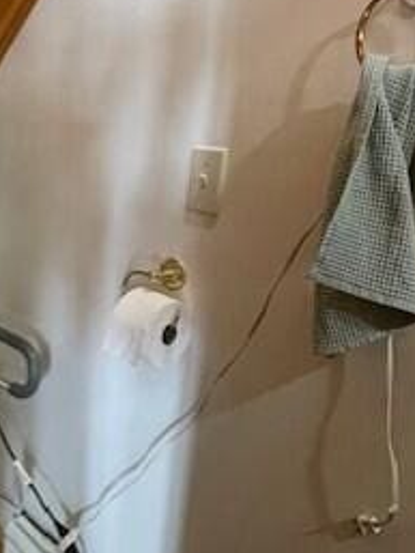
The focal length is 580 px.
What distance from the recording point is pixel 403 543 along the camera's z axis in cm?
95

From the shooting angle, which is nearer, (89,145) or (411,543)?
(411,543)

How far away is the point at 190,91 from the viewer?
3.52 feet

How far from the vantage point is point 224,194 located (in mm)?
1055

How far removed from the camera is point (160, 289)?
3.81 ft

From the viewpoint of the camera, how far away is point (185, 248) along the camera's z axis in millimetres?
1131

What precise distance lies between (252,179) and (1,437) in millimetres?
1120

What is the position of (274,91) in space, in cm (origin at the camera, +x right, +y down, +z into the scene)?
(11, -32, 97)

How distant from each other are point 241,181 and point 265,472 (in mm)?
511

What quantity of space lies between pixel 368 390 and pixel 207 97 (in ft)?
1.86

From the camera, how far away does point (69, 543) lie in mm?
1434

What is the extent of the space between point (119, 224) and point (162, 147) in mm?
208

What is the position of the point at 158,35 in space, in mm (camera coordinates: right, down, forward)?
(-102, -489, 1107)

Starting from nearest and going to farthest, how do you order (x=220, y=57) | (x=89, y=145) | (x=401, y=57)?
(x=401, y=57) < (x=220, y=57) < (x=89, y=145)

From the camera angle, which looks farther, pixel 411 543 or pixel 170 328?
pixel 170 328

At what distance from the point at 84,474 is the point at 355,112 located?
1.05m

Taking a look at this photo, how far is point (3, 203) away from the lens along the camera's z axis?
5.16ft

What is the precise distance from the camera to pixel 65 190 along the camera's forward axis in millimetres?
1362

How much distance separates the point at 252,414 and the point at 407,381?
29cm

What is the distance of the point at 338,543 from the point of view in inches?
39.9

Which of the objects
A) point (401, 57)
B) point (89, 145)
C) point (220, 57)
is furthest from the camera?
point (89, 145)

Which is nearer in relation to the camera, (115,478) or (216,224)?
(216,224)

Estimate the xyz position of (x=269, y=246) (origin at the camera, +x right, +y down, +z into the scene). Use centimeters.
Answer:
(10, -6, 102)
